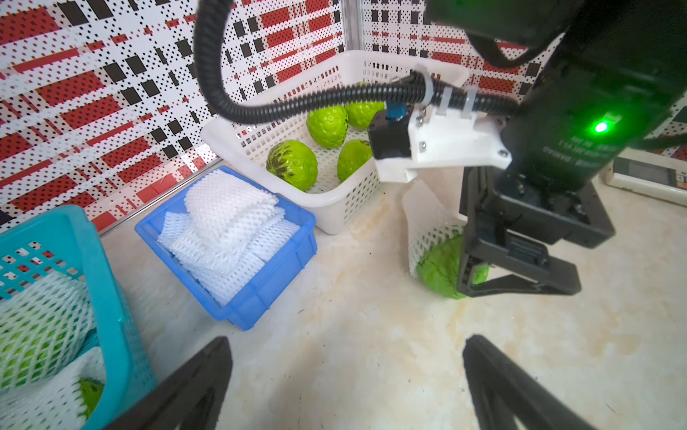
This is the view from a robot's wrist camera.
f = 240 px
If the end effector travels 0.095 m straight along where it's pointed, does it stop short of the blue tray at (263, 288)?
Yep.
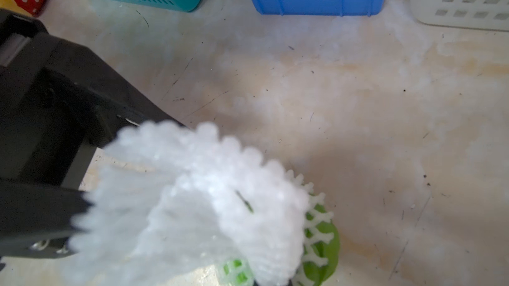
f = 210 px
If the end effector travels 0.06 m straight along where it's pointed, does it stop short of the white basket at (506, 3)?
Yep.
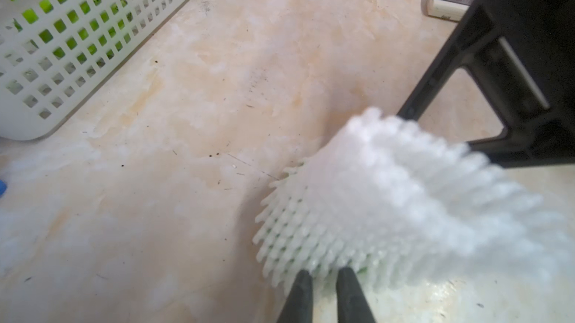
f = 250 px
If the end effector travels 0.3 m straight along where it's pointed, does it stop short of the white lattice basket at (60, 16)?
Nope.
